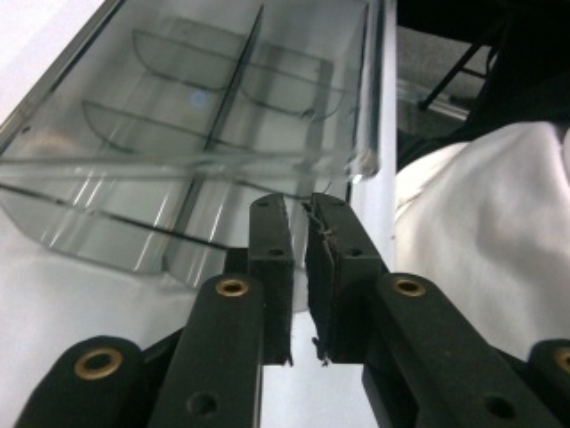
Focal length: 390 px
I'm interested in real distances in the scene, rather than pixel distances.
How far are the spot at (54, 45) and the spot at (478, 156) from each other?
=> 28.7 centimeters
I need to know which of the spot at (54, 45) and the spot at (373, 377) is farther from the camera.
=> the spot at (54, 45)
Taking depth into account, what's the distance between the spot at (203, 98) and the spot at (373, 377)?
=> 18.4 centimeters
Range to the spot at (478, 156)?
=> 28.5 centimeters
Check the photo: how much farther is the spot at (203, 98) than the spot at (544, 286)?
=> 3.2 centimeters
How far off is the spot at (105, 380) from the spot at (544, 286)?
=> 19.9 centimeters
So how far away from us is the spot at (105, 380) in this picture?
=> 5.2 centimeters
